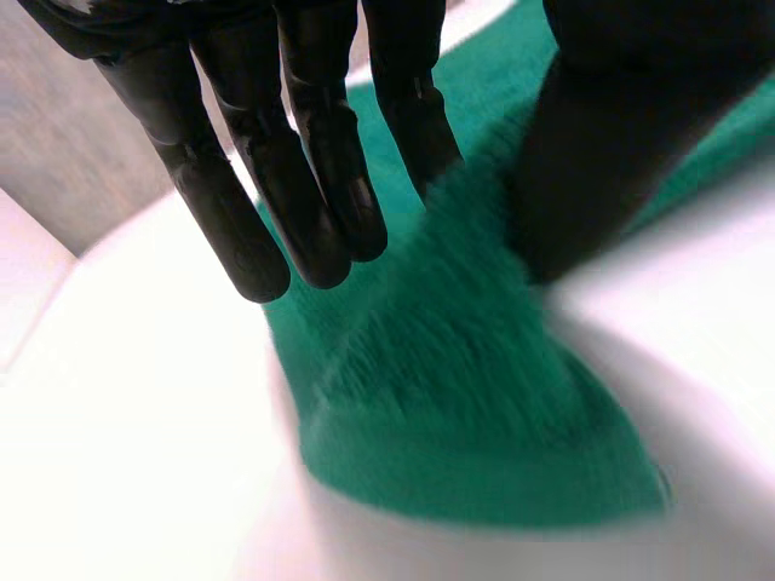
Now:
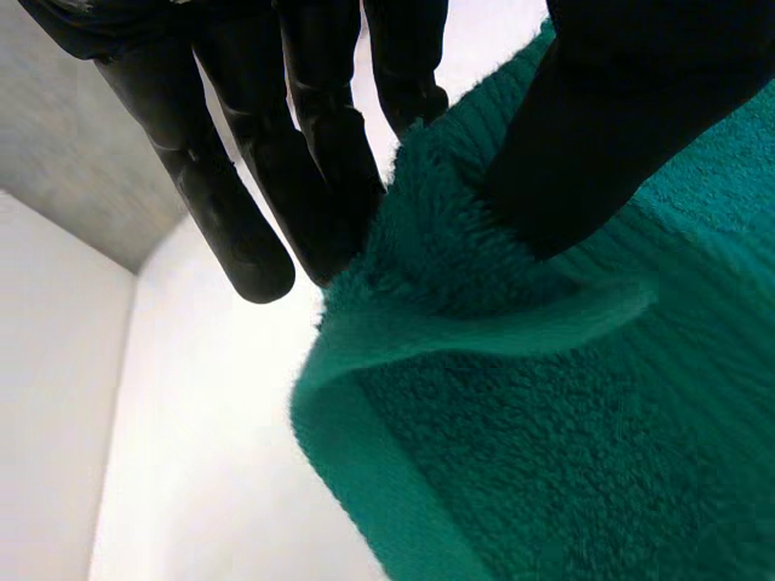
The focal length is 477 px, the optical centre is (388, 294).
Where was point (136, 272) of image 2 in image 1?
[78, 255]
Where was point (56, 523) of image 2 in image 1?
out of view
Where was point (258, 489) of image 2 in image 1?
[123, 523]
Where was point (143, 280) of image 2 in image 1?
[83, 264]
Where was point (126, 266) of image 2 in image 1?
[68, 246]
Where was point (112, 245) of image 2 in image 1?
[58, 220]
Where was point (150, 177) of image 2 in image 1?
[117, 155]
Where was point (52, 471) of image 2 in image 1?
out of view
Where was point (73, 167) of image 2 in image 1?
[31, 126]
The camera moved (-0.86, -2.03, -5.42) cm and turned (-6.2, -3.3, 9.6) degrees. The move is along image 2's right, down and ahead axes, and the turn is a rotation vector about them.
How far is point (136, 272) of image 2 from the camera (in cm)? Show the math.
In image 1: (78, 255)
Lens distortion: small
Corrected for the turn = (78, 255) rotated by (6.2, 3.3, -9.6) degrees = (107, 254)
Parallax in x = 107 - 136 = -29 px
Pixels from centre = 107 - 388 = -281 px
Depth = (focal length * move right - pixels from centre * move ahead) / parallax = (477 * (-0.86) - (-281) * (-5.42)) / (-29) = (-410.22 - 1523.02) / (-29) = -1933.24 / (-29) = 66.7 cm
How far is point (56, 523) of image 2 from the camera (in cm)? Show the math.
In image 1: out of view, so can't triangulate
Depth ≈ 32.2 cm
